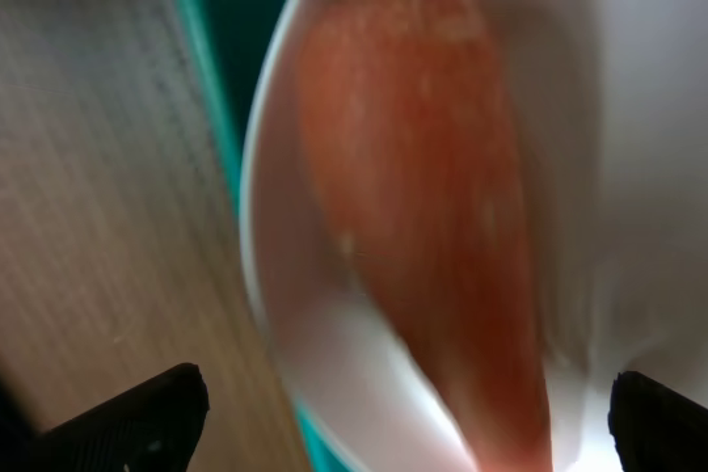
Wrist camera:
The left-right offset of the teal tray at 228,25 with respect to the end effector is 1.0 inches left.
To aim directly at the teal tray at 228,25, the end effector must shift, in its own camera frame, up.
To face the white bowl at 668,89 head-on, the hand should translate 1.6 inches right and 2.5 inches up.
